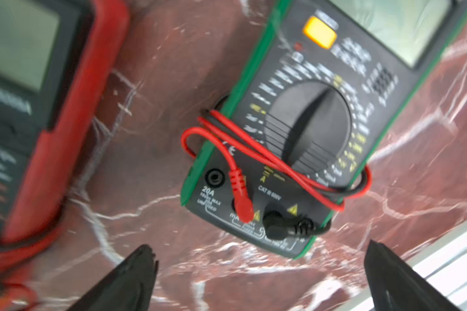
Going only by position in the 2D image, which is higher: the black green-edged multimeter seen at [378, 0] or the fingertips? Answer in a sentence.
The black green-edged multimeter seen at [378, 0] is higher in the 2D image.
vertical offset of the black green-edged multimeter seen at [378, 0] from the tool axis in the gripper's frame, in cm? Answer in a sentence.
Shift 9 cm up.
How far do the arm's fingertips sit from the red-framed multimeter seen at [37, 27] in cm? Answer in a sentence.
Distance is 13 cm.
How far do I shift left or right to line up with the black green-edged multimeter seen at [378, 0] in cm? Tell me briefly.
Something like 5 cm to the right.
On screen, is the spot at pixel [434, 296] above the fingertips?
No.
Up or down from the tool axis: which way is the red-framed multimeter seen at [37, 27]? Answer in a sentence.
Move up.
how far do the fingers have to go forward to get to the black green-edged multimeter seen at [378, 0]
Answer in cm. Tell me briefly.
5 cm in the pointing direction.
